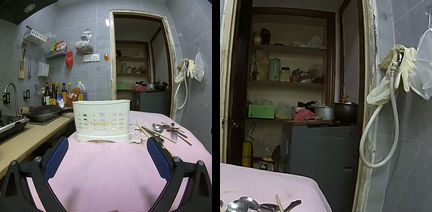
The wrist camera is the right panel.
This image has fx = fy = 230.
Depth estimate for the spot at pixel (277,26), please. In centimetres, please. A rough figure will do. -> 238 centimetres
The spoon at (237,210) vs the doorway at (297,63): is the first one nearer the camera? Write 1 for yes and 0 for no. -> 1
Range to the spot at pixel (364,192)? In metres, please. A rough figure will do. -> 1.07 metres
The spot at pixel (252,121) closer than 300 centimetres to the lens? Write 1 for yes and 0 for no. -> 1
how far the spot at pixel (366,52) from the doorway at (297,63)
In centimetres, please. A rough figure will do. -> 136 centimetres
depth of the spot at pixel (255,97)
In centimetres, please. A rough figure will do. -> 228 centimetres
